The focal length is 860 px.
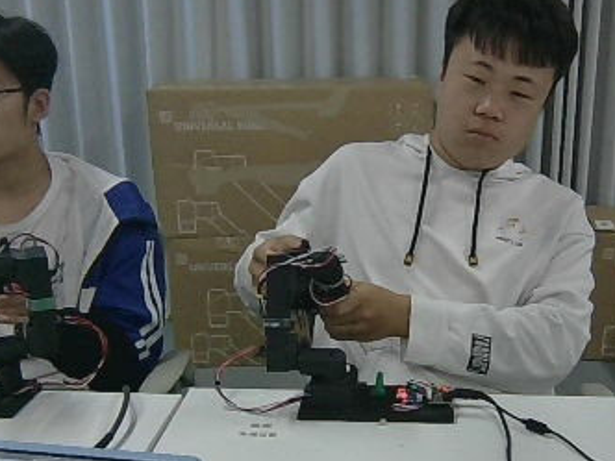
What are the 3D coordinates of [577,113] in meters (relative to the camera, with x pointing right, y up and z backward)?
(1.001, 0.435, -3.182)

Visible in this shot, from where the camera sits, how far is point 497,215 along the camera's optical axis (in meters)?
1.380

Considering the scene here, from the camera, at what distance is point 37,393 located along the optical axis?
1170 mm

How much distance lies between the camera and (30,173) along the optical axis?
4.999ft

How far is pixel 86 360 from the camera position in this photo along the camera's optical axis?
127.2cm

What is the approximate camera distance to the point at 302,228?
1470 mm

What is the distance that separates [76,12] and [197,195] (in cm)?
89.7

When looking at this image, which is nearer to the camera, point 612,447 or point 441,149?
point 612,447

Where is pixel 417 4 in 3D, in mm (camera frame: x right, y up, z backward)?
(399, 810, -3155)

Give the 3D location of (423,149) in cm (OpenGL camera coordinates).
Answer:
(19.3, 13.5, -143.7)

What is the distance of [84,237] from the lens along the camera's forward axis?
5.023ft

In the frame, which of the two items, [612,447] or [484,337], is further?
[484,337]

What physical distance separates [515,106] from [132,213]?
694 mm

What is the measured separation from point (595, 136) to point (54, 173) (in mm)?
2253

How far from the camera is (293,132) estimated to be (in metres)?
2.866

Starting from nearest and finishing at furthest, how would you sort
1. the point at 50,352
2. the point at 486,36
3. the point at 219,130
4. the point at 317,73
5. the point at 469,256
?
the point at 50,352
the point at 486,36
the point at 469,256
the point at 219,130
the point at 317,73

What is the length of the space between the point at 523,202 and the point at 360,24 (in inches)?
75.82

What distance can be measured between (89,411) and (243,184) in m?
1.826

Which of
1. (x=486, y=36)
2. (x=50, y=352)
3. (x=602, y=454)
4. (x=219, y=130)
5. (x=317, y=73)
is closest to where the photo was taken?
(x=602, y=454)

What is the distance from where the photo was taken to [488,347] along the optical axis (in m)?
1.262

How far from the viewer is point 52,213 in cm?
152.2

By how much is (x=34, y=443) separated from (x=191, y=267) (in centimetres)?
198.3

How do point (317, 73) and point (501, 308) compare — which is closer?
point (501, 308)
